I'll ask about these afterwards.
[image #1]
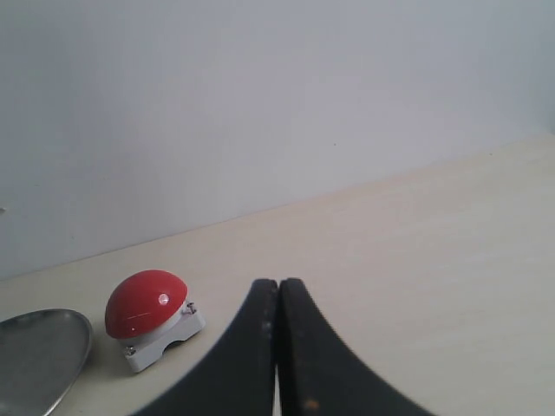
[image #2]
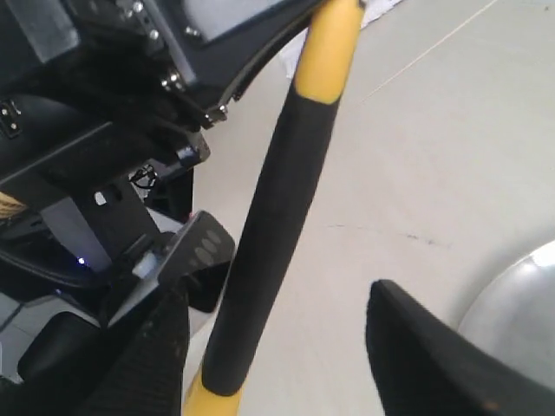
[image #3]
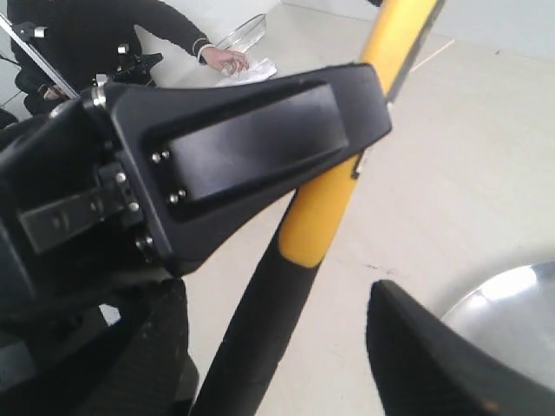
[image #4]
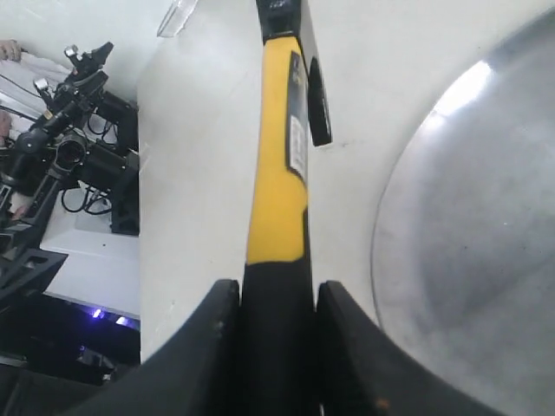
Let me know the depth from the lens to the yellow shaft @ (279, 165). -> 11.9 cm.
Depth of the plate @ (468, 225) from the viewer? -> 25.3 cm.
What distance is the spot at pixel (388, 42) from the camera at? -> 41.7 cm.
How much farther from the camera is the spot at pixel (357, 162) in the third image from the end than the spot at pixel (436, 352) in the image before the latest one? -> 57.6 cm.
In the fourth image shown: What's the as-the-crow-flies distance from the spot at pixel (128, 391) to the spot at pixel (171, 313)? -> 47.5 cm.
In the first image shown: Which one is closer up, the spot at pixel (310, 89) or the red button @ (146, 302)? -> The red button @ (146, 302).
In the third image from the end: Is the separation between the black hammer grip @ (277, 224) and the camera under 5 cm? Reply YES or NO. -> NO.
